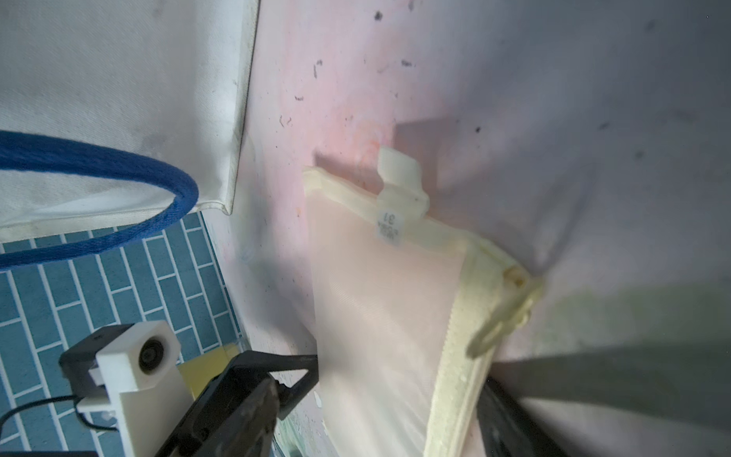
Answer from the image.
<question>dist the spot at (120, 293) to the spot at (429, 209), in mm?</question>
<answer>About 772 mm apart.</answer>
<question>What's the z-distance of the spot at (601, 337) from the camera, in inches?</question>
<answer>It's roughly 2.4 in from the lens.</answer>
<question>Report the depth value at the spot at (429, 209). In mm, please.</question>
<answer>Depth: 91 mm.</answer>
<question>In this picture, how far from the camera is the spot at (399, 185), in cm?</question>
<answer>About 9.7 cm from the camera.</answer>
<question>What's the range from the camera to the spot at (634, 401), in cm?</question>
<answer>Looks like 5.8 cm.</answer>
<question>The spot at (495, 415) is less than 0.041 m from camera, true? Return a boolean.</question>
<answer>false</answer>
